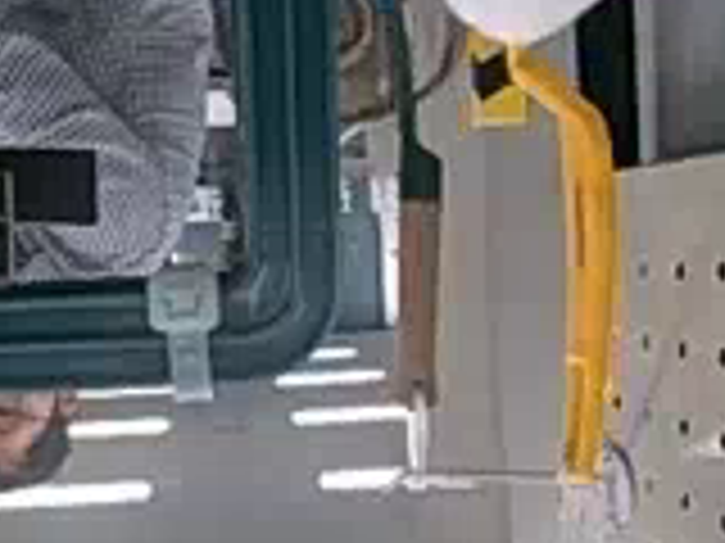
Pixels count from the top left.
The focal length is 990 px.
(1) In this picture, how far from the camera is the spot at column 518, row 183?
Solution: 2166 mm
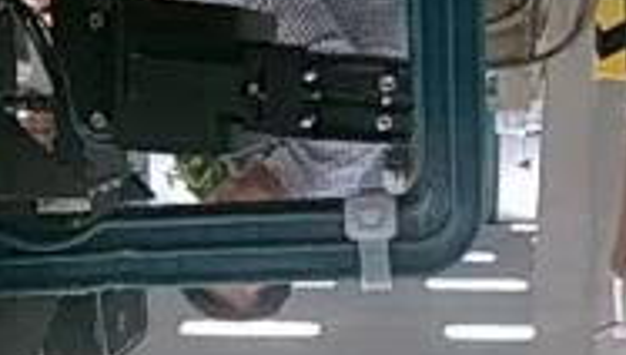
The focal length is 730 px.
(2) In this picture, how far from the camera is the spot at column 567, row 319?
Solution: 2380 mm
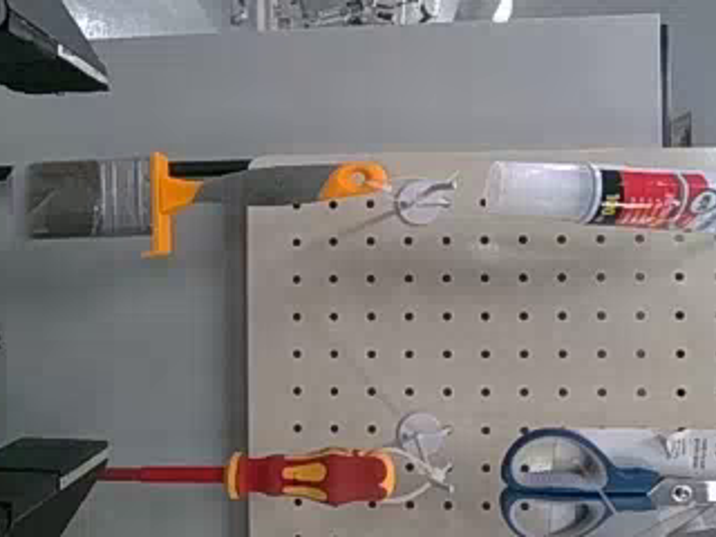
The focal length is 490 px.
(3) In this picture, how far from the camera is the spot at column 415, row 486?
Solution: 374 mm
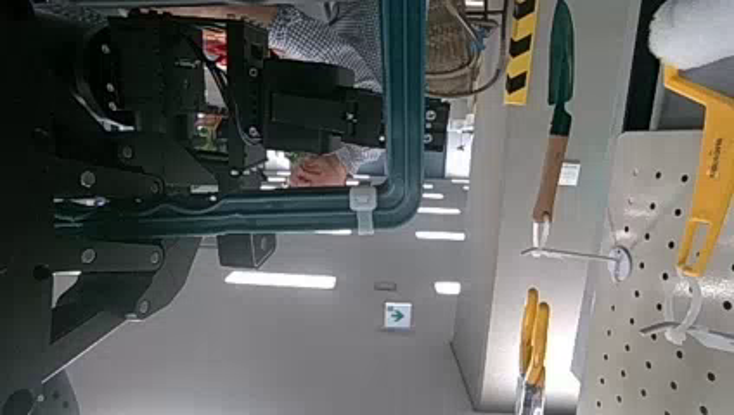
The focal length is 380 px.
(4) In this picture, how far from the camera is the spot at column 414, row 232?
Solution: 4090 mm
